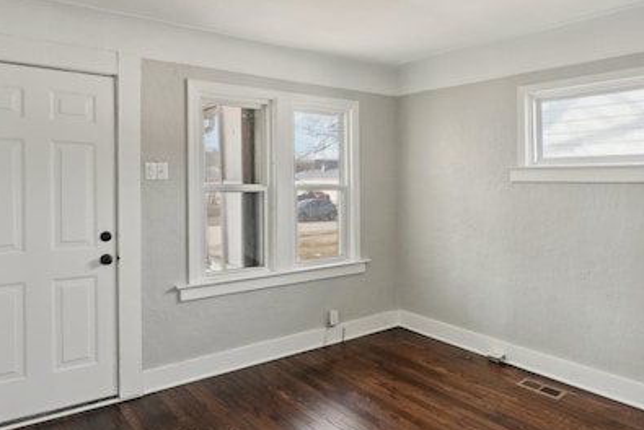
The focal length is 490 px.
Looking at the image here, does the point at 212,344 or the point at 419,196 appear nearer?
the point at 212,344

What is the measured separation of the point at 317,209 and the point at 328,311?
2.90 ft

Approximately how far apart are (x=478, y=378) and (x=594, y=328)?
852 mm

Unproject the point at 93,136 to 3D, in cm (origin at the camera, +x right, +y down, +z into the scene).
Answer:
(-140, -50, 311)

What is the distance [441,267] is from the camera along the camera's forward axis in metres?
4.24

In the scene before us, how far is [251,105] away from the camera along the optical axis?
380 centimetres

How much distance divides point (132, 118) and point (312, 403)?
2146 millimetres

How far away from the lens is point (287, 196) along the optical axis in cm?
396

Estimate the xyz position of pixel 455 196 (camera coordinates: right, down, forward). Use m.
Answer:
(1.14, -0.16, 4.04)

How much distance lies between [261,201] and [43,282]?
157 cm

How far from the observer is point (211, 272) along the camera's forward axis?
3.71 m

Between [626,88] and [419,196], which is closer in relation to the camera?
[626,88]

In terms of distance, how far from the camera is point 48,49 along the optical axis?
9.63 ft

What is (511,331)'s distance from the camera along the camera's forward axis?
3.68 m

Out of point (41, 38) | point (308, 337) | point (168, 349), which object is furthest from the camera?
point (308, 337)

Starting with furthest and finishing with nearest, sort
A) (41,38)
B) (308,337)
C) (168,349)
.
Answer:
(308,337)
(168,349)
(41,38)

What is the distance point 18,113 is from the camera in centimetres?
289

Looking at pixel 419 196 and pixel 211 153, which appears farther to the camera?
pixel 419 196

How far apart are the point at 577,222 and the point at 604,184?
0.31m

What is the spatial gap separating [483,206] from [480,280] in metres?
0.61

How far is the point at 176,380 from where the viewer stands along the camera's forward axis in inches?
137

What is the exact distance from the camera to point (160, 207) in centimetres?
338

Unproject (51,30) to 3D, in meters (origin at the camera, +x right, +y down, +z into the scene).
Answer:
(-1.58, -1.09, 2.93)
